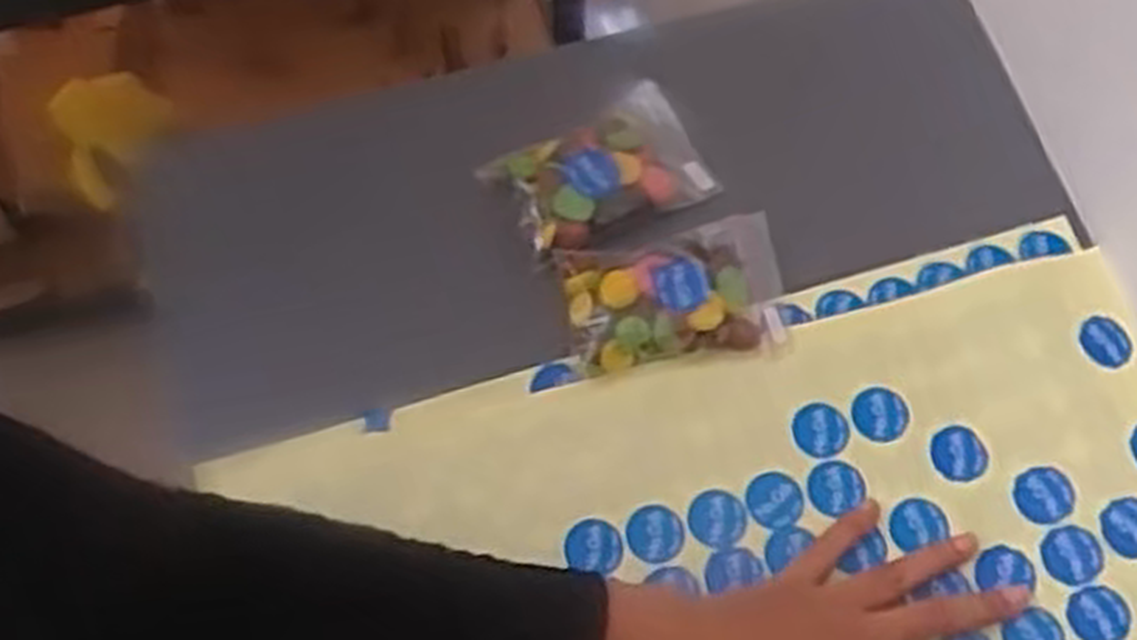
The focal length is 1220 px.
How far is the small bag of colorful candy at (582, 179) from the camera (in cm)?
67.1
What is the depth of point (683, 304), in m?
0.623
